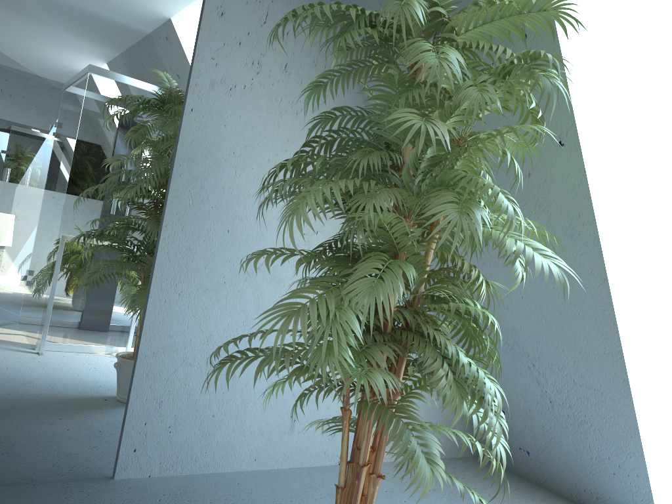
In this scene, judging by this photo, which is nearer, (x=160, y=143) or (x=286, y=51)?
(x=160, y=143)

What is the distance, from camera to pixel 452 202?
1571 millimetres

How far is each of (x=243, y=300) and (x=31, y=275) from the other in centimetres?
86

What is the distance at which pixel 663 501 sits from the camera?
268 cm

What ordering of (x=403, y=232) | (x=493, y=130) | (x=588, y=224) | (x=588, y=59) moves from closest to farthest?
1. (x=493, y=130)
2. (x=403, y=232)
3. (x=588, y=59)
4. (x=588, y=224)

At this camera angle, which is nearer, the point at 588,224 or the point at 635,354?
the point at 588,224

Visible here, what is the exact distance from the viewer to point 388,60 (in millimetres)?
1770

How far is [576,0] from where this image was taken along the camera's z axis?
1.97 meters

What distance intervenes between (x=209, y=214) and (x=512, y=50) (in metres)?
1.36

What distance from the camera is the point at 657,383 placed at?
2545mm

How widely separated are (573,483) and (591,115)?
6.44 ft

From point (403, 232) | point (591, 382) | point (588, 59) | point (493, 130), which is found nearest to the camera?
point (493, 130)

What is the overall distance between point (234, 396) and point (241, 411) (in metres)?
0.09

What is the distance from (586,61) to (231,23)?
142 centimetres

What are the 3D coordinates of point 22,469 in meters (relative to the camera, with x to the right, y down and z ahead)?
(-1.17, 0.82, 2.18)

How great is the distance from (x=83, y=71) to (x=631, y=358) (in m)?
2.44

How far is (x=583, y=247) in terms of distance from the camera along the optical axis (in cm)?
227

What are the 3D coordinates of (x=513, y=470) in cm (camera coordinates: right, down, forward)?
(104, 129, 342)

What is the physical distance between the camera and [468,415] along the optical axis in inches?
59.4

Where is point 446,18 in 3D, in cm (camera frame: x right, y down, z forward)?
(32, -69, 170)

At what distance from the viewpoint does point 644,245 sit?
93.5 inches

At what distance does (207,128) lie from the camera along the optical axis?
244cm

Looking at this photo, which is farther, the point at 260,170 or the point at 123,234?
the point at 260,170
